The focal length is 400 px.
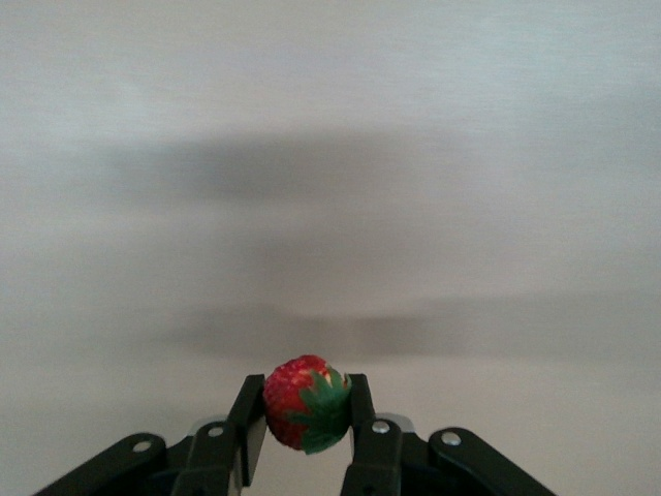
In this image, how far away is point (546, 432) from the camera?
0.216m

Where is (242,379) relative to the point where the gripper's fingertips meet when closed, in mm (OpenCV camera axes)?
(-42, 15, 66)

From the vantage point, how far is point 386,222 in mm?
192

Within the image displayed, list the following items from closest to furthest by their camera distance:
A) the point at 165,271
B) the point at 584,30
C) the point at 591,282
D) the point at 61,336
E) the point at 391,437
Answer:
the point at 391,437 < the point at 584,30 < the point at 591,282 < the point at 165,271 < the point at 61,336

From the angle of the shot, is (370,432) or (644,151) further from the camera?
(644,151)

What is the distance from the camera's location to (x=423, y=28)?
165 mm

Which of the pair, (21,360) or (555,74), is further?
(21,360)

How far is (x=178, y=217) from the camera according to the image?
0.670 feet

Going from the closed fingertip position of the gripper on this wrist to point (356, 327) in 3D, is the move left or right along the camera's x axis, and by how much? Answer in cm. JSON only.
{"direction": "right", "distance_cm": 2.3}

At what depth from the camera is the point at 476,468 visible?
9.6 centimetres

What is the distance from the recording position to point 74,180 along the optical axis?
8.04 inches

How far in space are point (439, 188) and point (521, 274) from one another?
5.8 centimetres

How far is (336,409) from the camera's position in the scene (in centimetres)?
13.6

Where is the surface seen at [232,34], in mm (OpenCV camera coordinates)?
(-44, -94, 174)

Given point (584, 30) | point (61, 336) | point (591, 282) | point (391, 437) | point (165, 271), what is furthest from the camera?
point (61, 336)

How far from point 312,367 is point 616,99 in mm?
164

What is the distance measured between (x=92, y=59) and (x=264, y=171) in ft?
0.311

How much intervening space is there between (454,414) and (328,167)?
0.495ft

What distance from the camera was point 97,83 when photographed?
0.188 meters

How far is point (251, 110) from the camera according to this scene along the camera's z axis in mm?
183

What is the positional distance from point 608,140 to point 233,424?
0.606ft

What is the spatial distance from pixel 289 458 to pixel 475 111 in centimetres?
21.7

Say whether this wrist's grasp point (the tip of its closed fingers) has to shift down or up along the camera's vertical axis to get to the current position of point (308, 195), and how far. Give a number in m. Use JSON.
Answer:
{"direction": "up", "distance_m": 0.086}

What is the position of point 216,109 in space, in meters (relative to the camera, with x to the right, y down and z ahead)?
(-0.054, -0.065, 0.185)

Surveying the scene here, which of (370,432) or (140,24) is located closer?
(370,432)

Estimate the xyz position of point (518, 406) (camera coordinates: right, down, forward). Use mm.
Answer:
(100, 85, 214)

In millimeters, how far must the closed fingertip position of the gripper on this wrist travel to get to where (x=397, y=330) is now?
66
